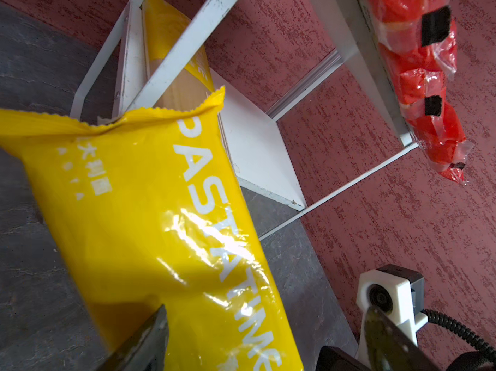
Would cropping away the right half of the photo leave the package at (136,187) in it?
yes
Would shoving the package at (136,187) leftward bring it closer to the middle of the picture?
no
